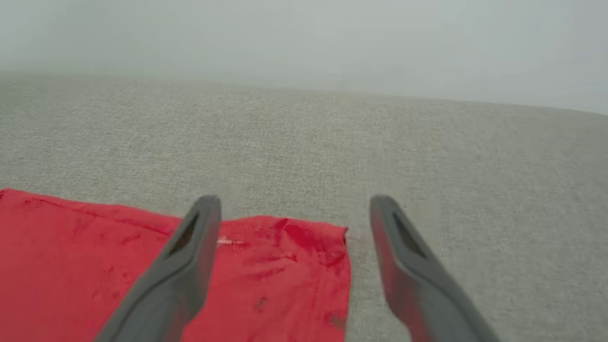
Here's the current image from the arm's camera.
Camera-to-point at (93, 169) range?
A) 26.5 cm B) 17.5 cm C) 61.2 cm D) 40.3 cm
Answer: A) 26.5 cm
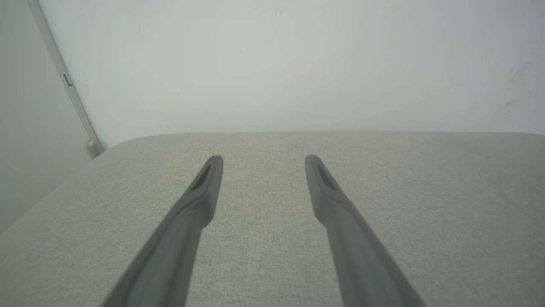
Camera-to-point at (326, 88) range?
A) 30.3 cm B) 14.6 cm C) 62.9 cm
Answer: C) 62.9 cm
